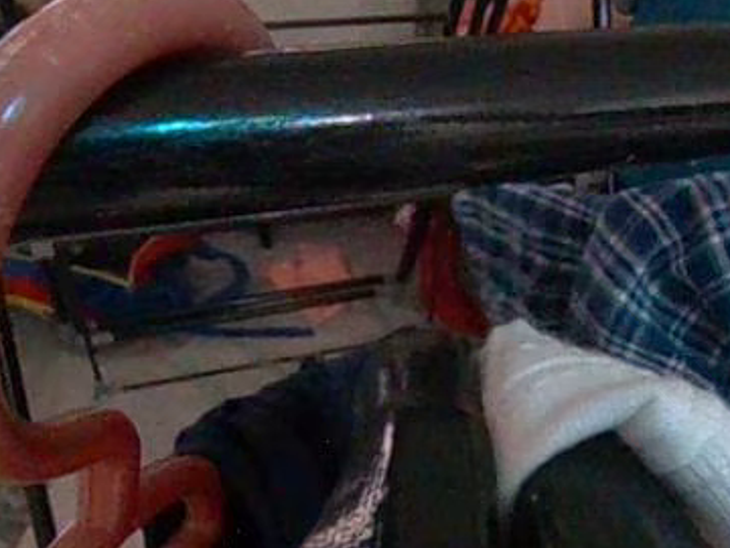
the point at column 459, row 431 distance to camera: 7.1 cm
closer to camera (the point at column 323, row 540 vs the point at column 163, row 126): the point at column 323, row 540
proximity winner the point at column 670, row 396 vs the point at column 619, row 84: the point at column 670, row 396
